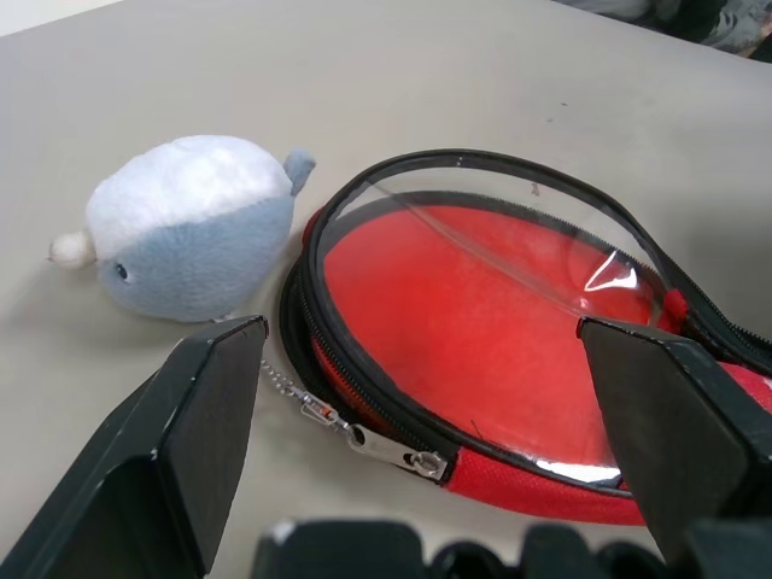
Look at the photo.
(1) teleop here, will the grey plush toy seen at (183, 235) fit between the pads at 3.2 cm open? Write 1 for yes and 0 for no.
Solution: 0
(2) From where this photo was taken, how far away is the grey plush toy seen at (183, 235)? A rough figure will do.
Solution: 16 cm
